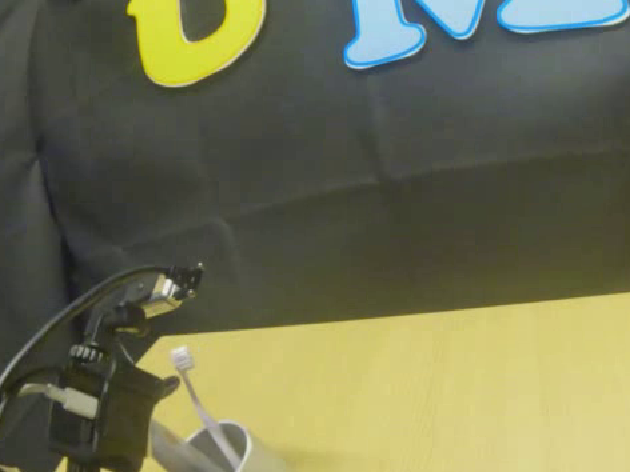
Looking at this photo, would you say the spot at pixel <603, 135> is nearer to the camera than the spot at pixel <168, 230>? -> Yes.
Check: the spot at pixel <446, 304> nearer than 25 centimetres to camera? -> No.
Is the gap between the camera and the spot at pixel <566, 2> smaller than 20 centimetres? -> No.
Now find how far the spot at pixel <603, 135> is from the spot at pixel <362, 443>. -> 46.3 centimetres.
